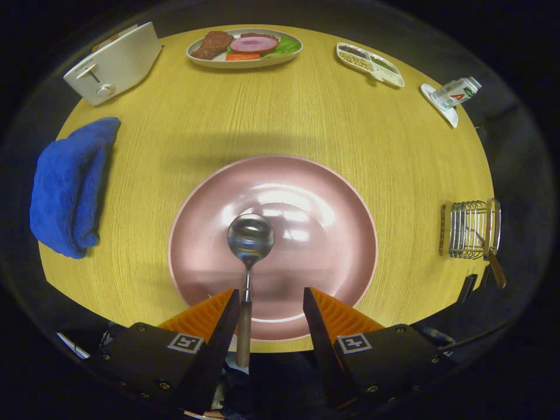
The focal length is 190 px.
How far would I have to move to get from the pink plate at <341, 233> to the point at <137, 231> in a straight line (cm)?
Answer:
About 22.8 cm.
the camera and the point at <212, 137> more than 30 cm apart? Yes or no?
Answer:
No.
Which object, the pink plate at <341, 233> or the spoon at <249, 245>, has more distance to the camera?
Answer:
The pink plate.
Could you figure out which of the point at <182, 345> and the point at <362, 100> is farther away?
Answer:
The point at <362, 100>.
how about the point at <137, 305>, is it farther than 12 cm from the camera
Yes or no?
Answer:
Yes.
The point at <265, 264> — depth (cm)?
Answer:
About 18.2 cm.
